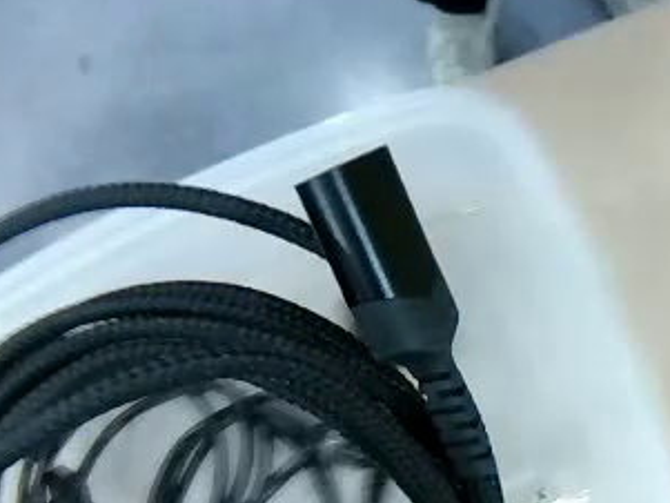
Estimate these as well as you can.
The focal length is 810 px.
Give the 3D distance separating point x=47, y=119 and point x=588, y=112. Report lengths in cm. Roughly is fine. About 132 cm
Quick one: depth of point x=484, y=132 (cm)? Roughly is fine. About 29 cm
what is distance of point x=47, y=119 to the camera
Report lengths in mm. About 1496 mm
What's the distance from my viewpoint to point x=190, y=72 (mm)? About 1435 mm
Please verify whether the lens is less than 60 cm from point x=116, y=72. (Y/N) N
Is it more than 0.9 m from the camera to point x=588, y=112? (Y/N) N
